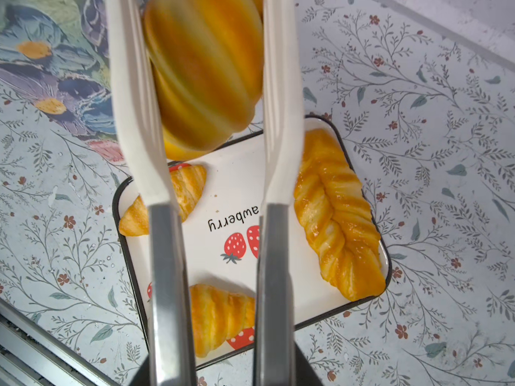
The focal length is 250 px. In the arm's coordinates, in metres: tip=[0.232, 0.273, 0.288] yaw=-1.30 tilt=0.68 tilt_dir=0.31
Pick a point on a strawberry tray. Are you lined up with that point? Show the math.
Strawberry tray: at (231, 193)
Going straight down, the gripper lands at: (230, 280)
Error right in the image ≈ 0.004 m
Error up in the image ≈ 0.119 m
Image right, in the arm's axes = (cos(yaw), sin(yaw)) = (cos(-1.30), sin(-1.30)) = (0.267, -0.964)
Image up, in the arm's axes = (-sin(yaw), cos(yaw)) = (0.964, 0.267)
Move = error right × image right + error up × image up = 0.004 × (0.267, -0.964) + 0.119 × (0.964, 0.267) = (0.116, 0.028) m
Goal = tip + move = (0.232, 0.273) + (0.116, 0.028) = (0.348, 0.301) m
Distance to move = √(0.116² + 0.028²) = 0.119 m
Lined up (within 0.02 m)? 0.119 ≥ 0.02, so no
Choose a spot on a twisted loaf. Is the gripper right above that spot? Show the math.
Twisted loaf: at (335, 223)
Going straight down, the gripper lands at: (230, 280)
Error right in the image ≈ 0.145 m
Error up in the image ≈ 0.072 m
Image right, in the arm's axes = (cos(yaw), sin(yaw)) = (cos(-1.30), sin(-1.30)) = (0.267, -0.964)
Image up, in the arm's axes = (-sin(yaw), cos(yaw)) = (0.964, 0.267)
Move = error right × image right + error up × image up = 0.145 × (0.267, -0.964) + 0.072 × (0.964, 0.267) = (0.108, -0.121) m
Goal = tip + move = (0.232, 0.273) + (0.108, -0.121) = (0.340, 0.152) m
Distance to move = √(0.108² + (-0.121)²) = 0.162 m
Lined up (within 0.02 m)? 0.162 ≥ 0.02, so no
